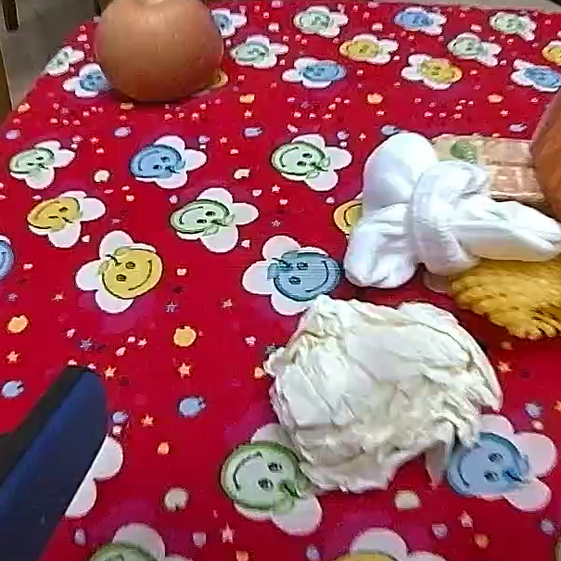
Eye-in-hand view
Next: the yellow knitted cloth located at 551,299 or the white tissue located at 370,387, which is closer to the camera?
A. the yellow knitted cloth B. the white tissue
B
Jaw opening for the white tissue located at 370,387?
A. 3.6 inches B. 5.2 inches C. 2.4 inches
C
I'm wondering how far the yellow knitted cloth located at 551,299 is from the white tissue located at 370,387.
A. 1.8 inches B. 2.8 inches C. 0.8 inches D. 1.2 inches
B
